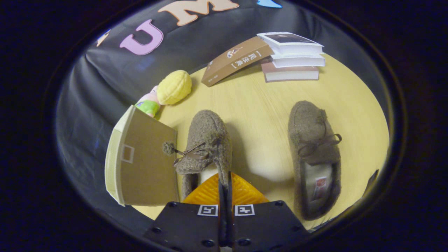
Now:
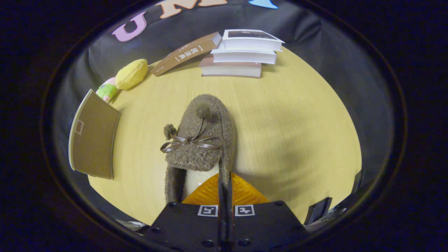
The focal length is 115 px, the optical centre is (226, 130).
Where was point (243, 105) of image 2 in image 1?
[320, 106]
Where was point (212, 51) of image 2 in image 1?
[273, 57]
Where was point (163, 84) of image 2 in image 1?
[224, 94]
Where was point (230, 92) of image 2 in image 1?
[304, 95]
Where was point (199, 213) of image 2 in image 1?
on the gripper
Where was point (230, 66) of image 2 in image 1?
[293, 71]
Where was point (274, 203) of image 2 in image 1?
on the gripper
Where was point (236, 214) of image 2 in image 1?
on the gripper
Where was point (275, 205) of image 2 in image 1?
on the gripper
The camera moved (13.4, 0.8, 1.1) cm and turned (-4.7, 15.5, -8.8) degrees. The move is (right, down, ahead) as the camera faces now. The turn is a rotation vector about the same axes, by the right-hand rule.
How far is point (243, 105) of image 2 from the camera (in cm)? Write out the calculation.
Same point in image 1: (320, 106)
Lens distortion: too large to triangulate
Depth by eye ≈ 23.8 cm
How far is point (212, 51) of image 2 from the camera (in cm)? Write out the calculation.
Same point in image 1: (273, 57)
Lens distortion: too large to triangulate
Depth by eye ≈ 23.7 cm
